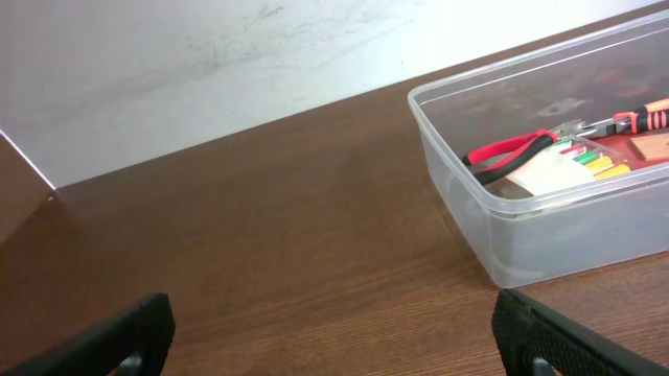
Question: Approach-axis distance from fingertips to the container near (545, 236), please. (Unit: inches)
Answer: 4.2

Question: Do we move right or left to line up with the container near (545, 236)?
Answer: right

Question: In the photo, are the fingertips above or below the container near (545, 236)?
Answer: below

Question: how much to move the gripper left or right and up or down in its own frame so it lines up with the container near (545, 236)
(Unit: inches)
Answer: right: 5.2, down: 1.9

